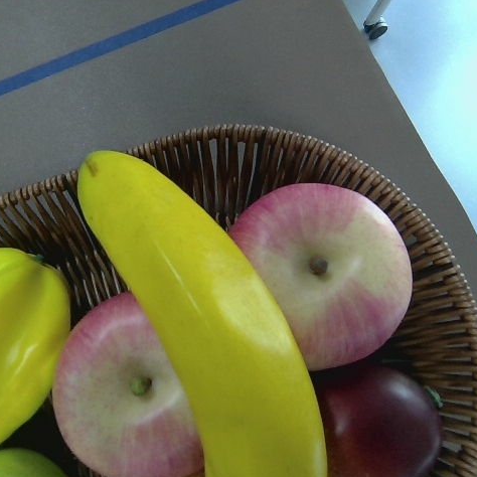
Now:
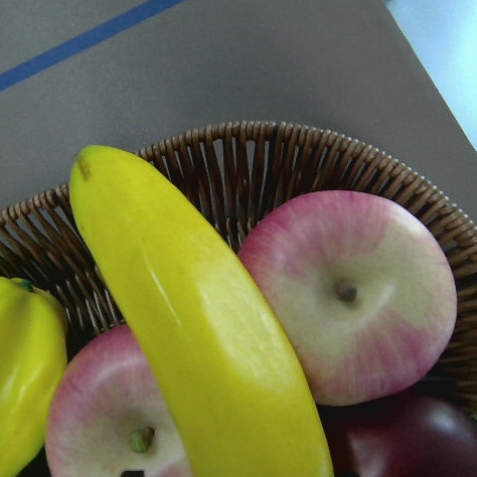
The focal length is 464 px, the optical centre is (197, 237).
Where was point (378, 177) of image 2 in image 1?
[351, 178]
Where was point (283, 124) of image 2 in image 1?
[270, 128]
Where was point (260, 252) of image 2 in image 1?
[247, 229]
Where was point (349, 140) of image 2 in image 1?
[327, 145]
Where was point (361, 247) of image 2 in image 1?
[333, 228]
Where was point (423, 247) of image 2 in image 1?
[384, 230]
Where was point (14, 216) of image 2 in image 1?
[26, 197]
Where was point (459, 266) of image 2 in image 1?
[417, 259]
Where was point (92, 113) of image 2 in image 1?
[98, 113]
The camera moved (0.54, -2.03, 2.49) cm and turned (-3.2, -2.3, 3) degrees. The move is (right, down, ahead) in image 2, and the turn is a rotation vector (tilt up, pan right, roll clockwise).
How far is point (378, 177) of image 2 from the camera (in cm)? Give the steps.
Match in image 1: (351, 178)
Lens distortion: small
Corrected for the turn = (351, 178) rotated by (3.2, 2.3, -3) degrees = (369, 142)
Disparity in y = 142 - 177 = -35 px
Pixels from centre = 142 - 237 = -95 px
Depth = (focal length × move down - pixels from centre × move ahead) / disparity = (464 × (-2.03) - (-95) × 2.49) / (-35) = (-941.92 - (-236.55)) / (-35) = -705.37 / (-35) = 20.2 cm
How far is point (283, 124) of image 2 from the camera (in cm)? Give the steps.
Match in image 1: (270, 128)
Lens distortion: small
Corrected for the turn = (270, 128) rotated by (3.2, 2.3, -3) degrees = (284, 95)
Disparity in y = 95 - 124 = -29 px
Pixels from centre = 95 - 237 = -142 px
Depth = (focal length × move down - pixels from centre × move ahead) / disparity = (464 × (-2.03) - (-142) × 2.49) / (-29) = (-941.92 - (-353.58)) / (-29) = -588.34 / (-29) = 20.3 cm
